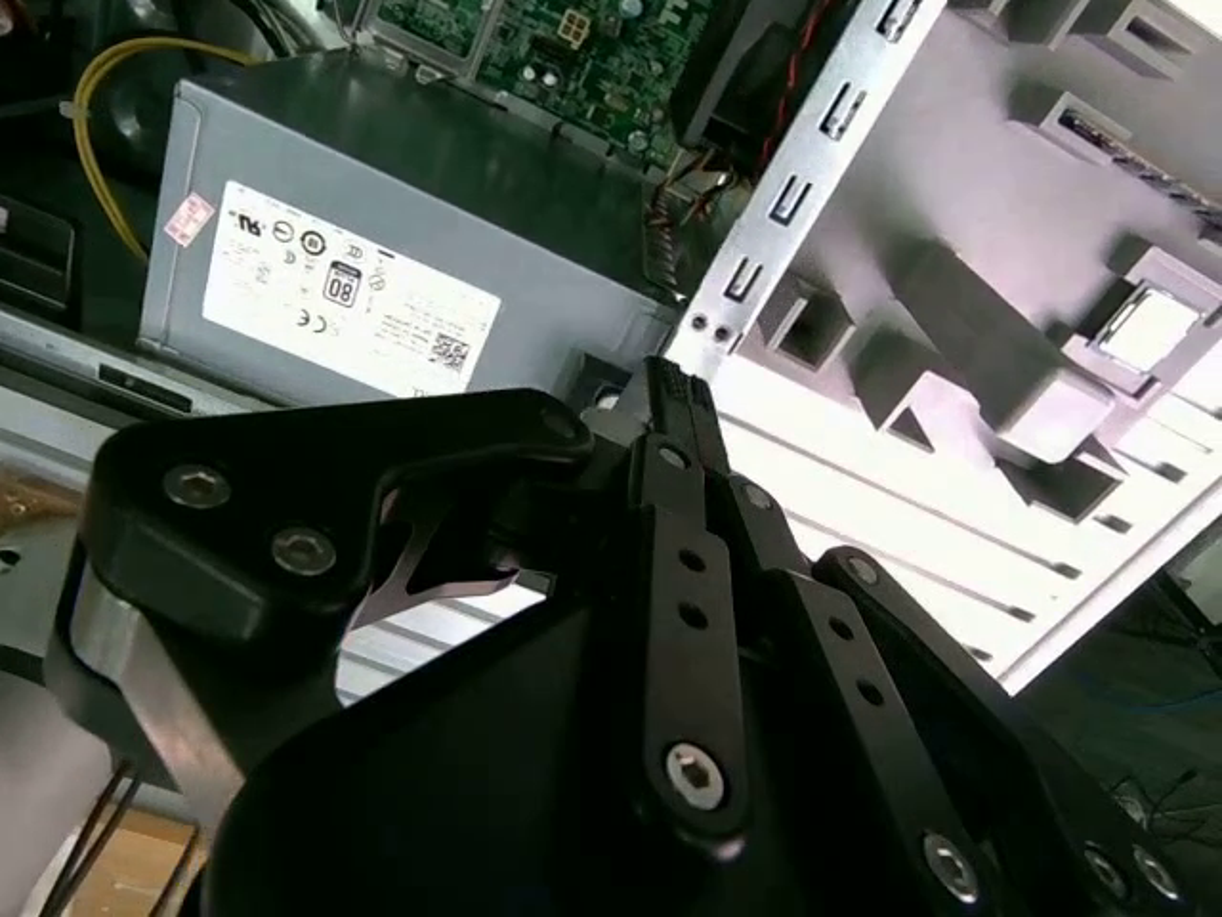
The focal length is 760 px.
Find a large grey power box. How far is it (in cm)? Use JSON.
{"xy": [375, 237], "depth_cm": 20.4}
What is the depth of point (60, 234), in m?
0.21
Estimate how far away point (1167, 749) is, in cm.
181.4
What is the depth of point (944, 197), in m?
0.34
